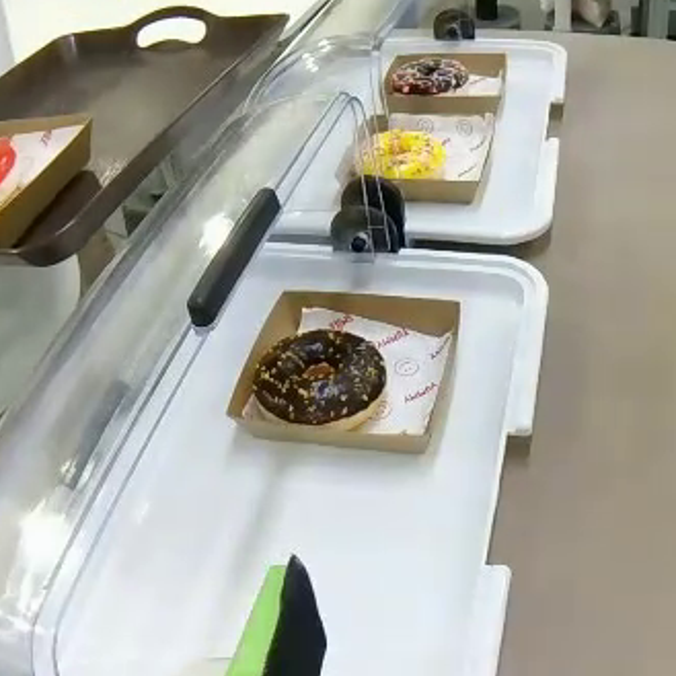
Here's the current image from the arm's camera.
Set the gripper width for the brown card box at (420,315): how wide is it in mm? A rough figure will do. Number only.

149

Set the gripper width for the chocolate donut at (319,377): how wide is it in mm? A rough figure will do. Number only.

94

